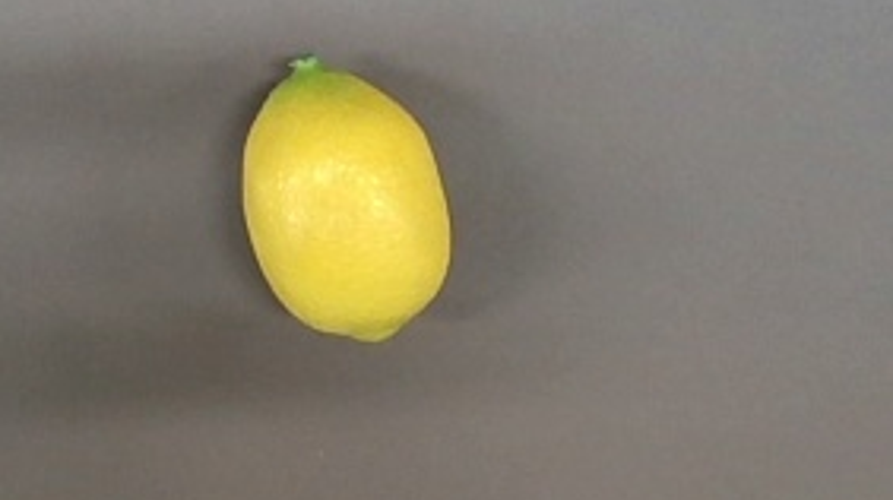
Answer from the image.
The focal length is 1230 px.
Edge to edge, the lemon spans 0.061 m.
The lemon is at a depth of 0.364 m.
